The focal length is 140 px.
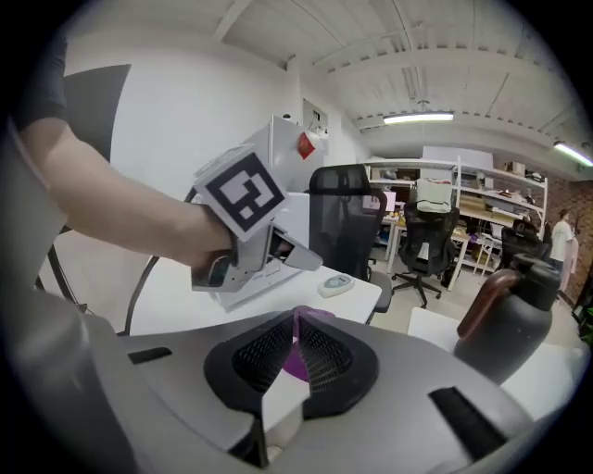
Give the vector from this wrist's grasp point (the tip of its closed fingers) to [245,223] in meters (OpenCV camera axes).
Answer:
(-0.037, -0.065, 0.005)

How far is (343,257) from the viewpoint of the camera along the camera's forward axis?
769 millimetres

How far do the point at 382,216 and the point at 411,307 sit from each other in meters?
1.167

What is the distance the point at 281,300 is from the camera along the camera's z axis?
33.3 centimetres

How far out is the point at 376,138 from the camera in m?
2.757

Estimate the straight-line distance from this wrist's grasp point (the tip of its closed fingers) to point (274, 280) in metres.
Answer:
0.272

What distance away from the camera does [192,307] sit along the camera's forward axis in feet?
0.916

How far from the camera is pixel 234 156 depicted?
0.094 metres

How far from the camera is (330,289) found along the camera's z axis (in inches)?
13.65

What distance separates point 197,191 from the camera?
87 mm

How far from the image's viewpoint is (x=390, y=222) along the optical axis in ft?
6.678

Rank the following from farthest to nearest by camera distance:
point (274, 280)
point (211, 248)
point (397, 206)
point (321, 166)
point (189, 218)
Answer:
point (397, 206) > point (321, 166) > point (274, 280) > point (211, 248) > point (189, 218)

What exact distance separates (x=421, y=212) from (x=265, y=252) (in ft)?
5.035

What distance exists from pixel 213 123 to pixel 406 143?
3.844 meters

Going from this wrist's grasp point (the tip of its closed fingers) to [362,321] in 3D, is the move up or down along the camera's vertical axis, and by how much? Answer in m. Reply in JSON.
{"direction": "down", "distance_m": 0.126}

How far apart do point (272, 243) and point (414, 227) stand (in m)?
1.542

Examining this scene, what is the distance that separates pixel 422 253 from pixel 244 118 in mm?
2082

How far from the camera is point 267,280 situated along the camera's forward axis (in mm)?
346

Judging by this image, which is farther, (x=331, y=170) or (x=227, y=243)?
(x=331, y=170)

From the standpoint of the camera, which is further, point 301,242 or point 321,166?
point 321,166

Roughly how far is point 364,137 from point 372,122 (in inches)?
23.73

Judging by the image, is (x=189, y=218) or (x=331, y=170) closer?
(x=189, y=218)

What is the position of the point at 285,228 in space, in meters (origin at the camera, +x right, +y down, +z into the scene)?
(-0.031, -0.027, 0.359)

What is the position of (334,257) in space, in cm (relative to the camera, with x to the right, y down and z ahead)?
(22.0, 11.5, 80.4)

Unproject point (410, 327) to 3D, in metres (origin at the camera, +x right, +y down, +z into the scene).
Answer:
(0.253, 0.201, 0.232)

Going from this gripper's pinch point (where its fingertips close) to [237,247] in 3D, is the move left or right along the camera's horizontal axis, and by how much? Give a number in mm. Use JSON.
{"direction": "left", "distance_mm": 48}

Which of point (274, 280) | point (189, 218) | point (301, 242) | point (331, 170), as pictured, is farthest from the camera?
point (331, 170)
